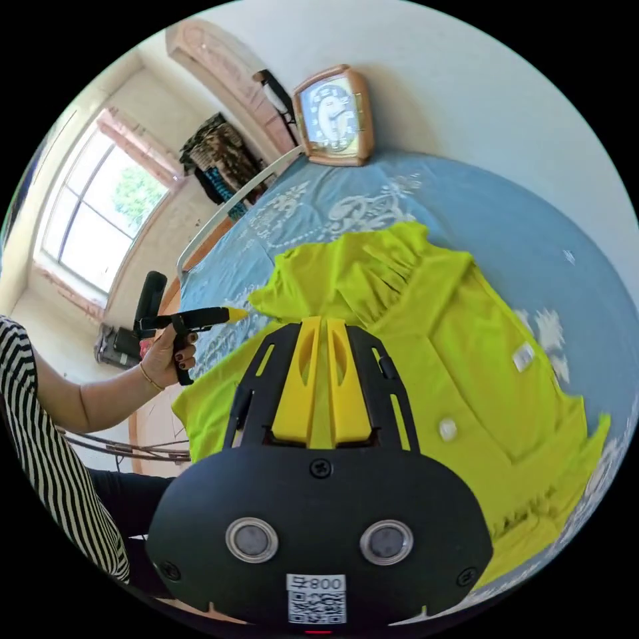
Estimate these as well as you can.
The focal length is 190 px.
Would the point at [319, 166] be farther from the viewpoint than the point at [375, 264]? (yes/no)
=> yes
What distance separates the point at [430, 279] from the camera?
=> 22.5 centimetres.
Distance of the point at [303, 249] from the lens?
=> Depth: 35.5 centimetres.
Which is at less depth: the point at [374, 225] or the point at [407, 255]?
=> The point at [407, 255], I think.
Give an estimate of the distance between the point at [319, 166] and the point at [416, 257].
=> I get 65.4 centimetres.
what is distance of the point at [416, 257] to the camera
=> 24.0 centimetres from the camera.
